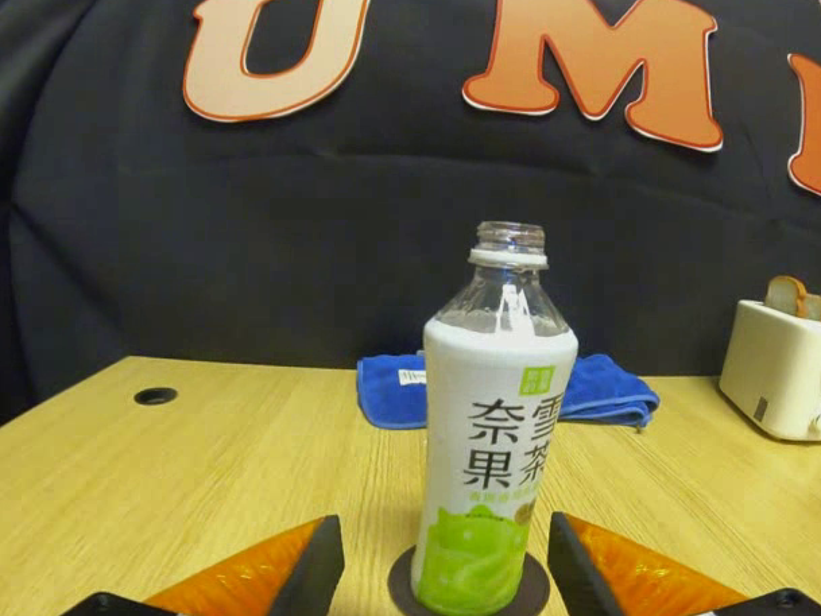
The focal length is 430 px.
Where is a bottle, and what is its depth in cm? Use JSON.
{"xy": [499, 336], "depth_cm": 14.9}
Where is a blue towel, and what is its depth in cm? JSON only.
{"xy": [607, 396], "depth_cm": 49.5}
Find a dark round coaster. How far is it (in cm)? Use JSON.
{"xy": [529, 603], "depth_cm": 21.3}
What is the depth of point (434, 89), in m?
0.455
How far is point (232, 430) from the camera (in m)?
0.409
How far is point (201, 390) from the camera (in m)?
0.502
